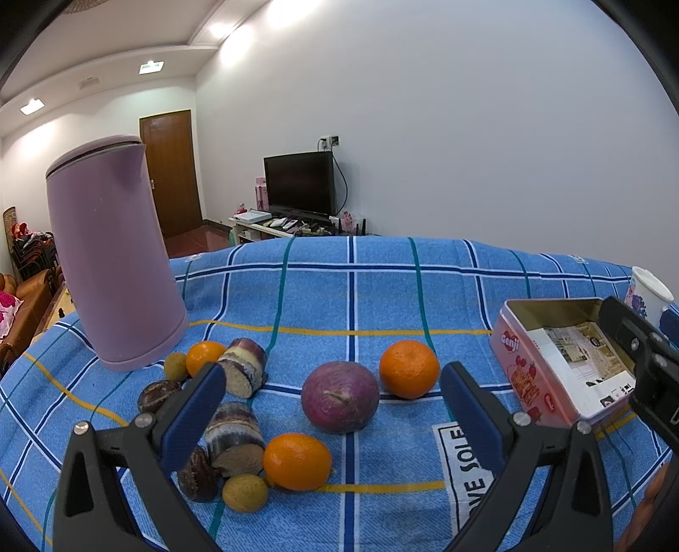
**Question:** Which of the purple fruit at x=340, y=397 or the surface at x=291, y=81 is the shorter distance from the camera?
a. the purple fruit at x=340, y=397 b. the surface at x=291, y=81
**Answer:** a

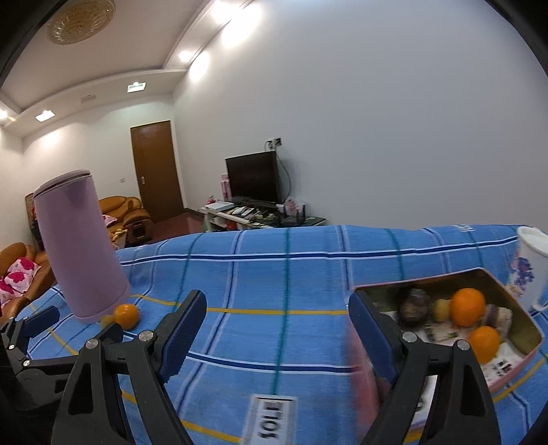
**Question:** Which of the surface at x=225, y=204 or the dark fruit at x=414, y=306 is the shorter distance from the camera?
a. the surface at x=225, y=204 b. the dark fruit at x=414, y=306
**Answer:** b

